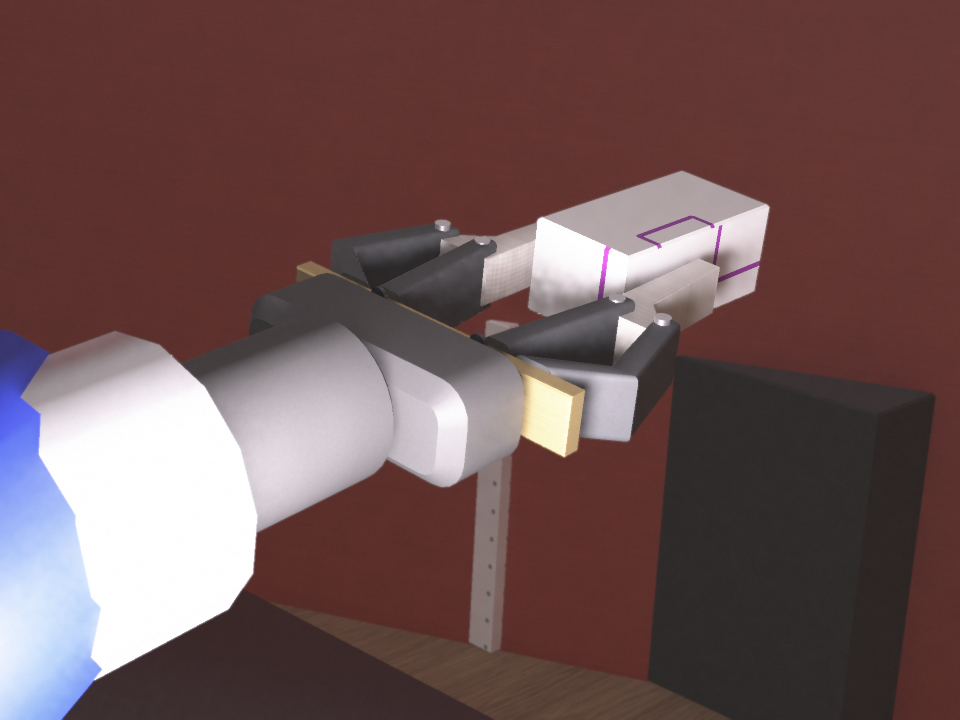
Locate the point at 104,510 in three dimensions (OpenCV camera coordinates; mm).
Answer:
(-72, 29, 330)

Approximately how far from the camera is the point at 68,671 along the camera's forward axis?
32.2 cm

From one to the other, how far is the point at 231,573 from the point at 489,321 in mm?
2530

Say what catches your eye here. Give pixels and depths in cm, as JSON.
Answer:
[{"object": "box", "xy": [646, 242], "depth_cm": 48.1}]

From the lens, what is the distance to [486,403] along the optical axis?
40.3cm

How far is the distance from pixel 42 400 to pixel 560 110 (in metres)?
2.455

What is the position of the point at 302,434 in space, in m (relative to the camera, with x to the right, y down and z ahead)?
(-0.040, 0.017, 0.382)

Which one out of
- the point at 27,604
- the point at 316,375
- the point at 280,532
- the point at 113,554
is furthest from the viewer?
the point at 280,532

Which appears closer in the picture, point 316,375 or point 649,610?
point 316,375

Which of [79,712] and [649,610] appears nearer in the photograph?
[79,712]

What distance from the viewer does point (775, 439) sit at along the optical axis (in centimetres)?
267.7

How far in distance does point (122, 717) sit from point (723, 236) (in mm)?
467

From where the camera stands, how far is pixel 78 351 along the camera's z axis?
1.182 ft

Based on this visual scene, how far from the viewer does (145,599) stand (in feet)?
1.118

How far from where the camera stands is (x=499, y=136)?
2.797 metres

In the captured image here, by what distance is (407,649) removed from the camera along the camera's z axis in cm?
302.9

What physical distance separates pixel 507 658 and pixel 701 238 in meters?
2.582

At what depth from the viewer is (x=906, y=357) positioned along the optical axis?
2658mm
